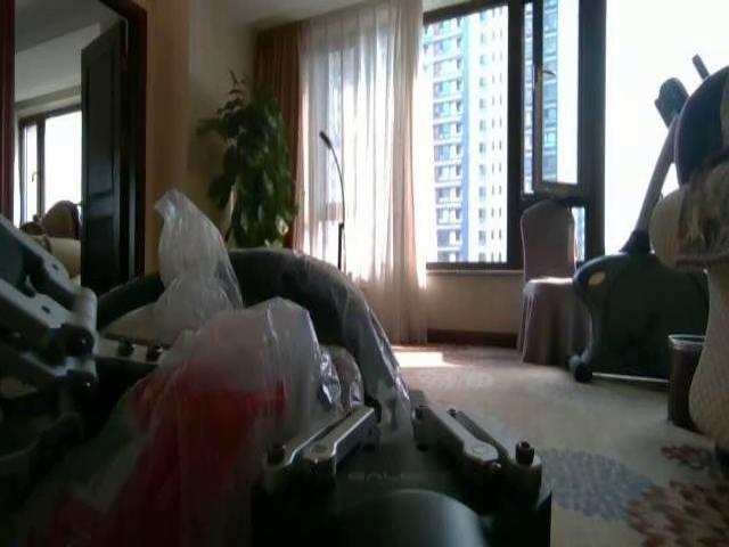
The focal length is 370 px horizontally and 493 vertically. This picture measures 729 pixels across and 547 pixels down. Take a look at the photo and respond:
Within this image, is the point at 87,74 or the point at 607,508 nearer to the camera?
the point at 607,508

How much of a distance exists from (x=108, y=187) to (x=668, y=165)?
3.94 m

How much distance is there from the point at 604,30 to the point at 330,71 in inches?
92.96

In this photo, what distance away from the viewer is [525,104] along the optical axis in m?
3.18

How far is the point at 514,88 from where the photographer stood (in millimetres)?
3204

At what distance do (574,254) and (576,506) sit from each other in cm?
232.9

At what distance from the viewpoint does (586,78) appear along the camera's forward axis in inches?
116.94

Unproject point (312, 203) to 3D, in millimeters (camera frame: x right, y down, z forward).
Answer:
(-549, -569, 3666)

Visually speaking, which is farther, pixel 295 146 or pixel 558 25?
pixel 295 146

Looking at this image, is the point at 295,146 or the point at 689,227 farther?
the point at 295,146

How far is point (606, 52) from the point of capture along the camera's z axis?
297.0 cm

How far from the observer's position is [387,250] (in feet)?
10.93

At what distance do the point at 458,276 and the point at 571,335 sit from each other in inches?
40.05

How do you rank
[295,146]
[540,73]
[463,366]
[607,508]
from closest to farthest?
1. [607,508]
2. [463,366]
3. [540,73]
4. [295,146]

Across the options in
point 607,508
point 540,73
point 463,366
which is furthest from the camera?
point 540,73

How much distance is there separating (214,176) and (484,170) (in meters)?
2.37

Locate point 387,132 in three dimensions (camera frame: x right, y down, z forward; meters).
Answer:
(0.179, -1.008, 3.379)

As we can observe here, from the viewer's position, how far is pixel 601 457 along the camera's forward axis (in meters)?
1.15

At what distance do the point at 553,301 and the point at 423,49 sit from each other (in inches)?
79.22

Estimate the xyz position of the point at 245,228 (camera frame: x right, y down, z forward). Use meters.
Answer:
(-0.956, -0.302, 2.880)

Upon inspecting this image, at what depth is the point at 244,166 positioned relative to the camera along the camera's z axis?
2920mm

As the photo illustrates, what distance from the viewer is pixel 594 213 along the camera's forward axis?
2.93 meters

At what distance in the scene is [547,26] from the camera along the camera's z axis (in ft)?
9.65
